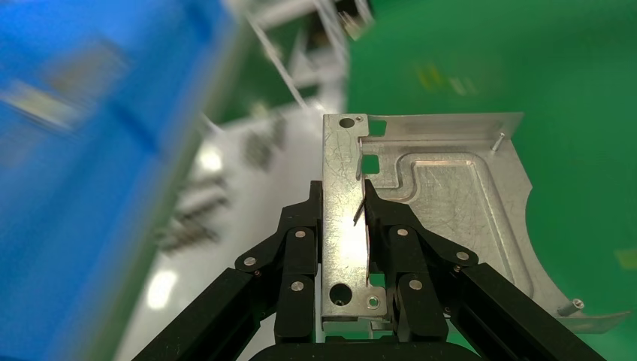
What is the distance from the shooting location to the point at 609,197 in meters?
0.318

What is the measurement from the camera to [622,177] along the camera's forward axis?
32.4cm
